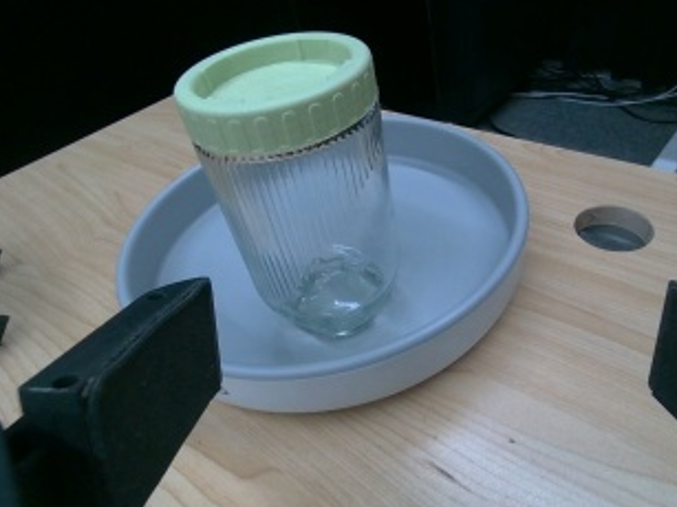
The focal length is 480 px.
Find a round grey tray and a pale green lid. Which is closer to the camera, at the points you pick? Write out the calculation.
Round grey tray: pixel (294, 371), depth ≈ 20.7 cm
Pale green lid: pixel (303, 100), depth ≈ 16.3 cm
Compare the depths: 16.3 < 20.7
Closer to the camera: pale green lid
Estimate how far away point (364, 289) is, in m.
0.234
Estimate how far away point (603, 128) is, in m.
1.560
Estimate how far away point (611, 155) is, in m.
1.450
